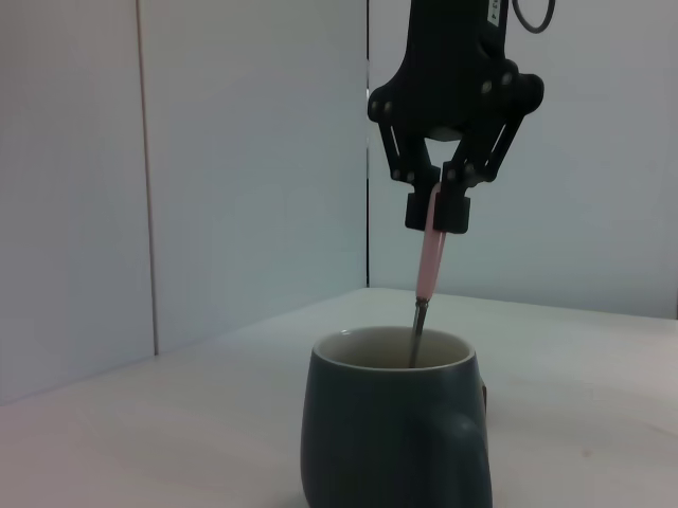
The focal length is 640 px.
* **the point at (x=676, y=279) range from camera:** 78.4cm.
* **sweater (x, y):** Not found.
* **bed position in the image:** Not found.
* **the cup depth estimate:** 26.7cm.
* **the point at (x=70, y=186) depth from viewpoint:** 52.9cm.
